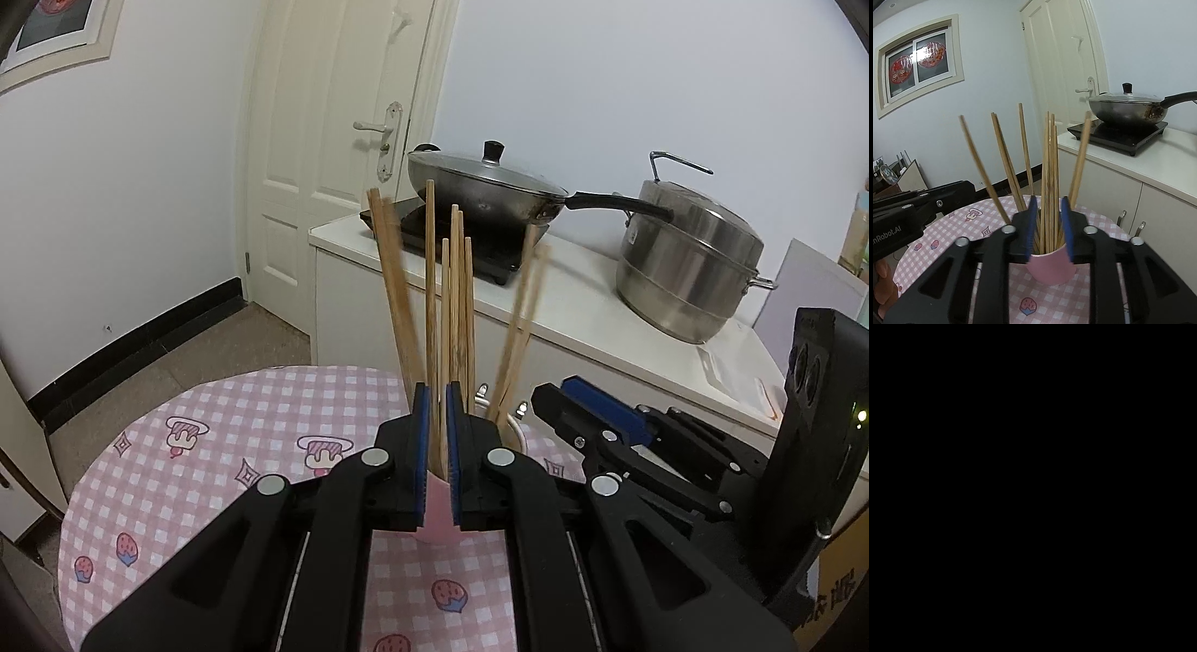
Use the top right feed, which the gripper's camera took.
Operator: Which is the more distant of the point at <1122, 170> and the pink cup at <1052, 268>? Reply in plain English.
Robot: The point at <1122, 170> is farther.
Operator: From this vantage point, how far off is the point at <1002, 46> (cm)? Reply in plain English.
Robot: It's roughly 124.7 cm from the lens.
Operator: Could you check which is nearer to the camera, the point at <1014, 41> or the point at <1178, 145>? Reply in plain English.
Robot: Pretty sure it's the point at <1178, 145>.
